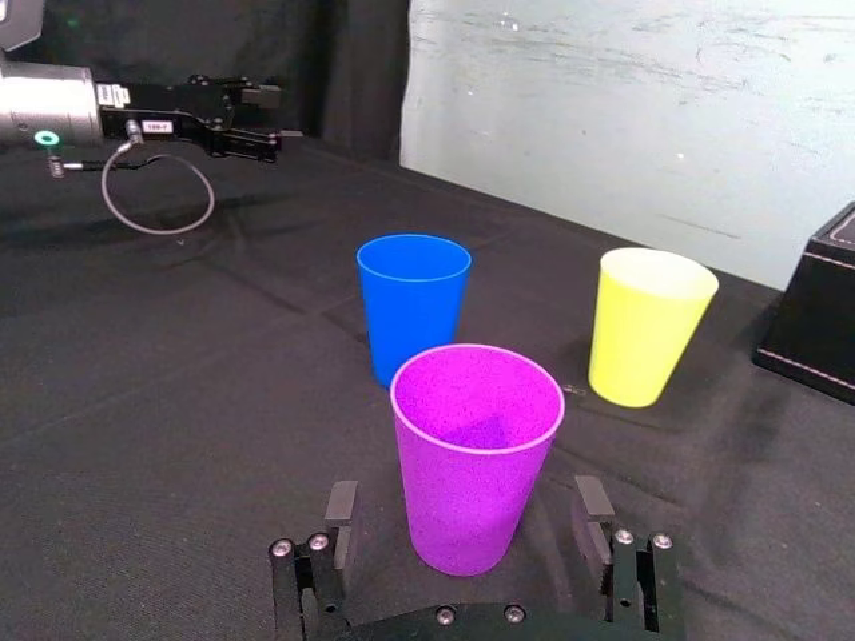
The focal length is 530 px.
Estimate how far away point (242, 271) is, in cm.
44.3
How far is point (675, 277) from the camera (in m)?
0.308
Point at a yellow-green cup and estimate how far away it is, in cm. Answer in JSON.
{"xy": [655, 297], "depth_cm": 27.1}
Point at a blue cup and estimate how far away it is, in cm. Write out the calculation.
Position in the image: (410, 317)
Opposite edges: (366, 314), (461, 300)
Size in the image = sqrt((461 - 366)^2 + (314 - 300)^2) = 96 px
True size ≈ 5.4 cm
Distance from the camera = focal length * true size / size in the image = 530 * 5.4 / 96 = 29.8 cm
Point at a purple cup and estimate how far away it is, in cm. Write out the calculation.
Position in the image: (478, 410)
Opposite edges: (415, 547), (499, 348)
Size in the image = sqrt((499 - 415)^2 + (547 - 348)^2) = 216 px
True size ≈ 9.1 cm
Distance from the camera = focal length * true size / size in the image = 530 * 9.1 / 216 = 22.3 cm
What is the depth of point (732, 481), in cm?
27.3
